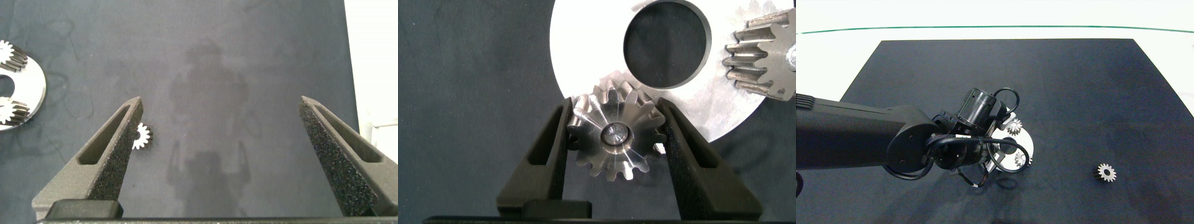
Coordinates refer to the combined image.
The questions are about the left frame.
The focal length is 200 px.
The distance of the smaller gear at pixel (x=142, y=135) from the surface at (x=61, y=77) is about 18 cm.
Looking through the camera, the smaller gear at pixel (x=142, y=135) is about 31 cm away.
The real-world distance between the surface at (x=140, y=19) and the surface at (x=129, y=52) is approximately 7 cm.
